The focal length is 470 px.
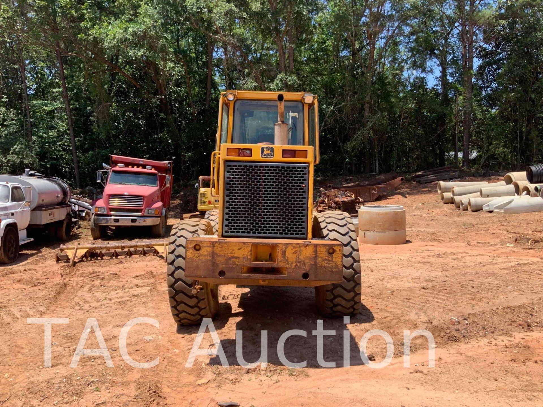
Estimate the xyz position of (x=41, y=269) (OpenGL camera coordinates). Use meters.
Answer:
(-5.45, -1.56, -11.20)

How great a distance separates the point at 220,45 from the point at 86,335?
24.8 metres

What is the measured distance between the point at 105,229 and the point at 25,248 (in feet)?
8.18

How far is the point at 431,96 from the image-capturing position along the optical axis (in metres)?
28.6

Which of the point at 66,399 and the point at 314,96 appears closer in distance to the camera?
the point at 66,399

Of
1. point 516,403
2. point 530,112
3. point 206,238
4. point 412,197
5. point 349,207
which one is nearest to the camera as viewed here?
point 516,403

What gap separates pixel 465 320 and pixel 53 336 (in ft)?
18.0

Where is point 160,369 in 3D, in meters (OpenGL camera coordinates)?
(-1.20, -1.79, -5.08)

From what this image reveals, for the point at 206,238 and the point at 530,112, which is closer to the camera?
the point at 206,238

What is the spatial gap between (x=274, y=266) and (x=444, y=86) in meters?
27.3

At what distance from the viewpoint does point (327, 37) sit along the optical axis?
100ft

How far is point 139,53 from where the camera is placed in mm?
22188

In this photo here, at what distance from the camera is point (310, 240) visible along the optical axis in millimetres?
5406

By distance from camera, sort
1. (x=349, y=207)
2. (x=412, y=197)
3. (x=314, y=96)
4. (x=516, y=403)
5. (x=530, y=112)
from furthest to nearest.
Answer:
(x=530, y=112), (x=412, y=197), (x=349, y=207), (x=314, y=96), (x=516, y=403)

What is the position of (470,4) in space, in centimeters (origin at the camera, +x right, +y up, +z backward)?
(1121, 1123, -2661)

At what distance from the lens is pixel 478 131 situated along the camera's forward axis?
97.0 feet

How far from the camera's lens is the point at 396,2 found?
86.1 ft

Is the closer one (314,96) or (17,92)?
(314,96)

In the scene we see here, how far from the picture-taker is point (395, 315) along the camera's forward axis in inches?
264

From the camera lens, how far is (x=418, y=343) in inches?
224

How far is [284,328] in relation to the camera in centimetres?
624

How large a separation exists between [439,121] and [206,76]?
50.9ft

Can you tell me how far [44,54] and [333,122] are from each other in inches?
722
